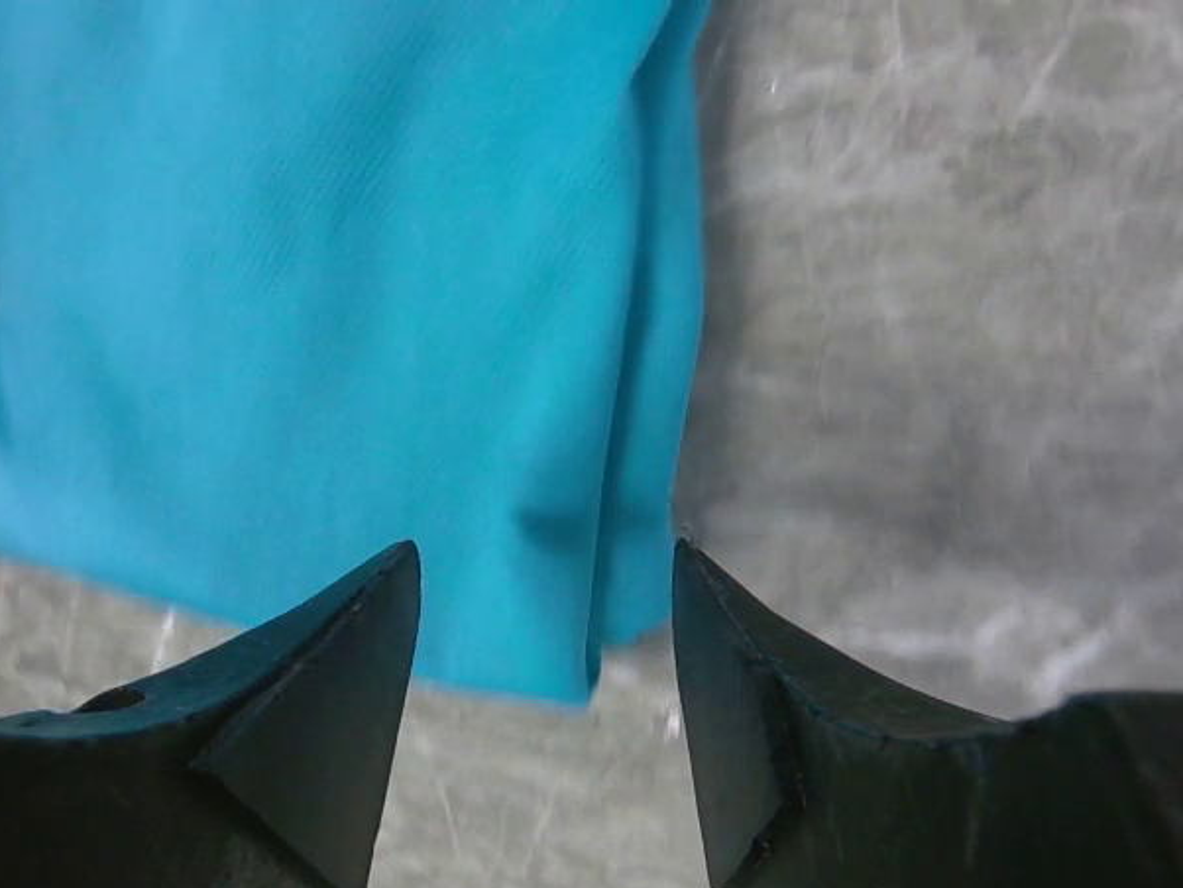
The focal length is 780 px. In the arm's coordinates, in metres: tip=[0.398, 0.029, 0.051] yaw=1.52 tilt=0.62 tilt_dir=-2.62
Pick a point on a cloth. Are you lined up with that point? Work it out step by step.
Cloth: pixel (342, 266)
Where the gripper would land if lowered straight down: (572, 529)
Error right in the picture ≈ -0.055 m
Error up in the picture ≈ 0.051 m
Picture right, in the arm's axes = (cos(yaw), sin(yaw)) = (cos(1.52), sin(1.52)) = (0.051, 0.999)
Picture up, in the arm's axes = (-sin(yaw), cos(yaw)) = (-0.999, 0.051)
Move = error right × picture right + error up × picture up = -0.055 × (0.051, 0.999) + 0.051 × (-0.999, 0.051) = (-0.054, -0.052) m
Goal = tip + move = (0.398, 0.029) + (-0.054, -0.052) = (0.344, -0.023) m
Distance to move = √((-0.054)² + (-0.052)²) = 0.075 m
Lined up (within 0.02 m)? 0.075 ≥ 0.02, so no
